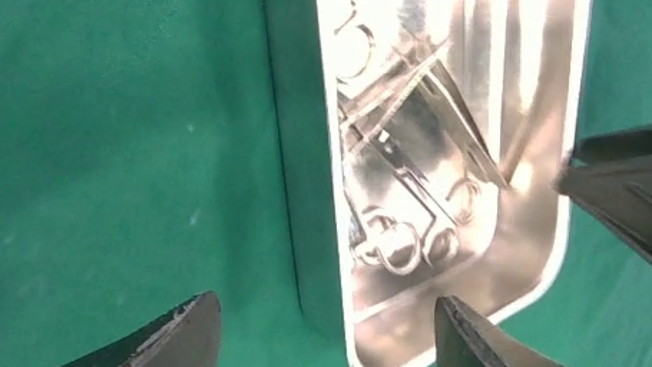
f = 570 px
* **gripper advance needed to reach the green cloth seen at x=88, y=162 (inches):** 2.1
* **the green cloth seen at x=88, y=162 offset from gripper (L/R) (inches):** 3.2 left
